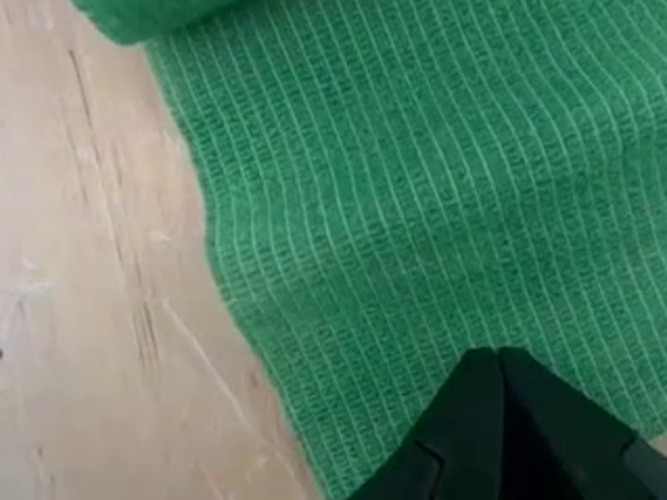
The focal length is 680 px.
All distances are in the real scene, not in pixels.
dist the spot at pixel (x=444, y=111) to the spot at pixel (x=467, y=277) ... 2.6 centimetres
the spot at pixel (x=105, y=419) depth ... 11.9 centimetres
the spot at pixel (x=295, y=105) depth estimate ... 11.3 centimetres
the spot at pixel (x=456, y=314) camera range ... 10.7 centimetres
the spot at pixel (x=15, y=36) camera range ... 12.5 centimetres
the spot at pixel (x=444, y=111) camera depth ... 10.8 centimetres
